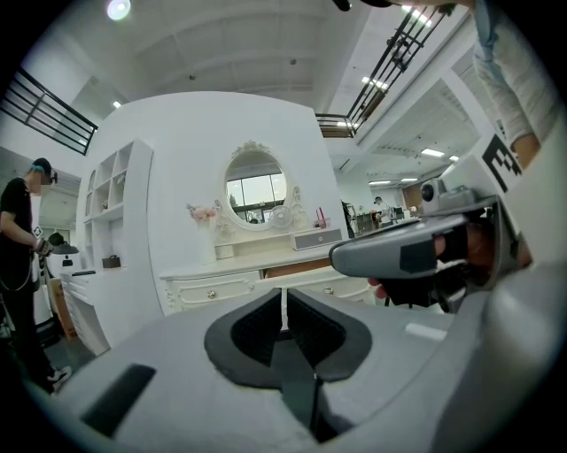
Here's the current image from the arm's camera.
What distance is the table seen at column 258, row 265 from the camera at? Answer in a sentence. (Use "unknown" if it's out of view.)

From where the picture was taken, the table seen at column 258, row 265 is about 505 mm away.

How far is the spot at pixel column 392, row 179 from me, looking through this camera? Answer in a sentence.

The spot at pixel column 392, row 179 has a depth from the camera of 4717 mm.

